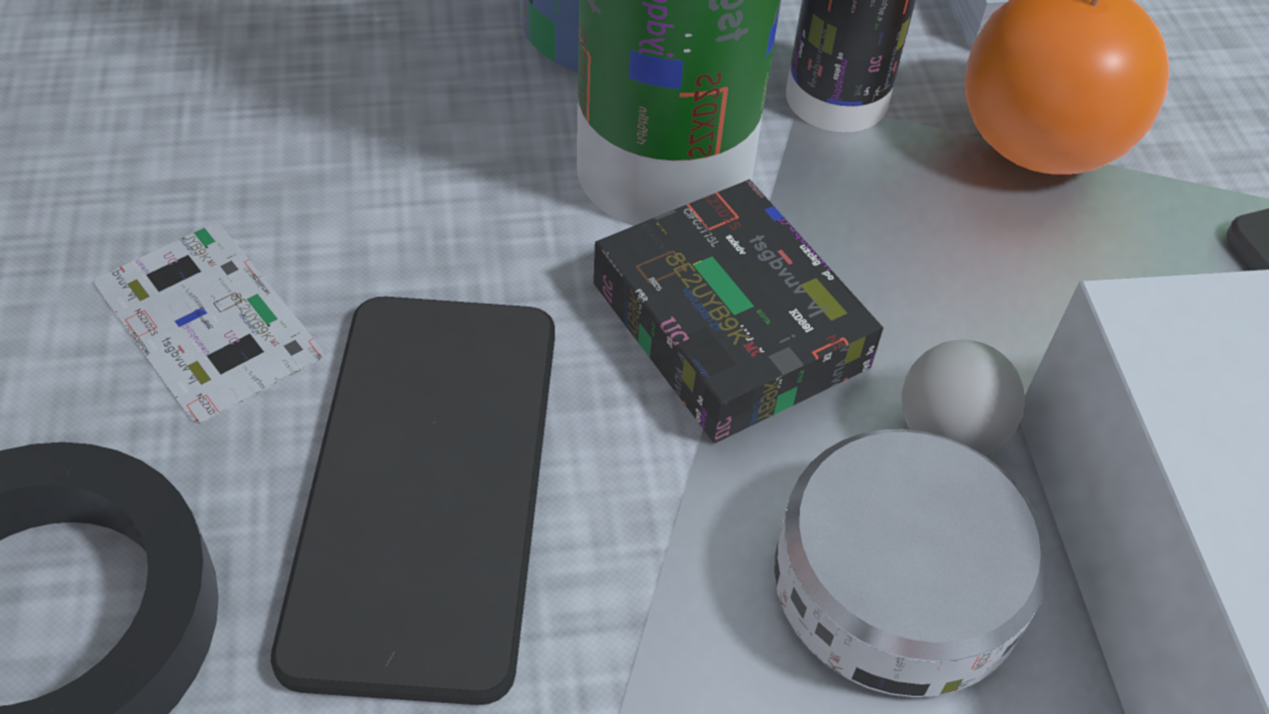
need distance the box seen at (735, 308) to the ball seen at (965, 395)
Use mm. 89 mm
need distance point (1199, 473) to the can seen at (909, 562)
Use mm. 89 mm
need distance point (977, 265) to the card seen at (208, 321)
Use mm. 307 mm
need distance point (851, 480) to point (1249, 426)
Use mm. 121 mm
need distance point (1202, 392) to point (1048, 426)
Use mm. 67 mm
